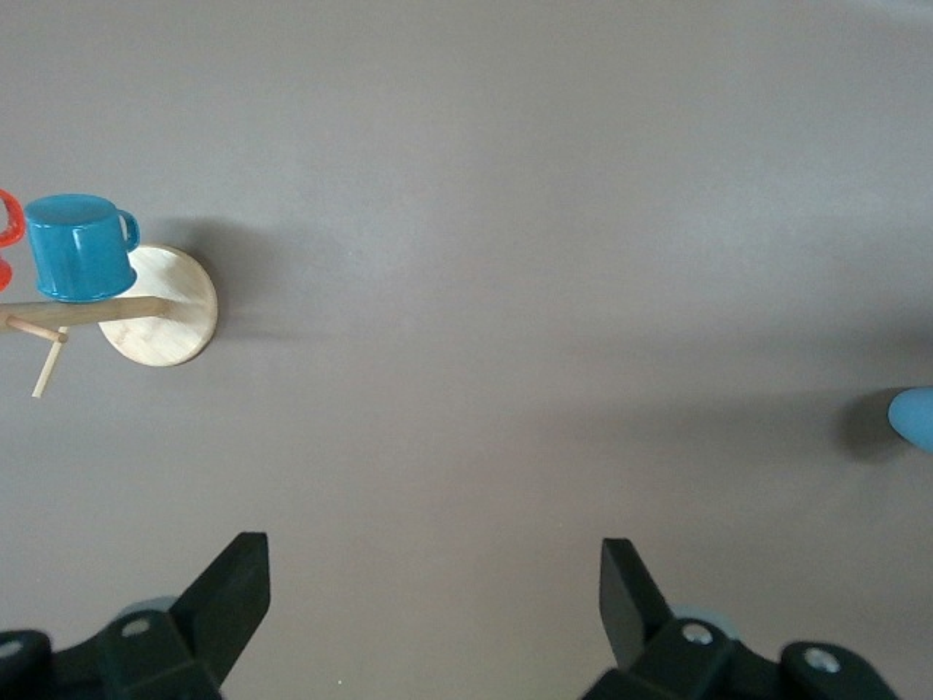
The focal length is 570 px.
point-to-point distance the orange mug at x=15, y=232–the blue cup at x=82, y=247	70 mm.
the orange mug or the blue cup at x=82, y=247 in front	The orange mug.
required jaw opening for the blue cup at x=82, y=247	90 mm.
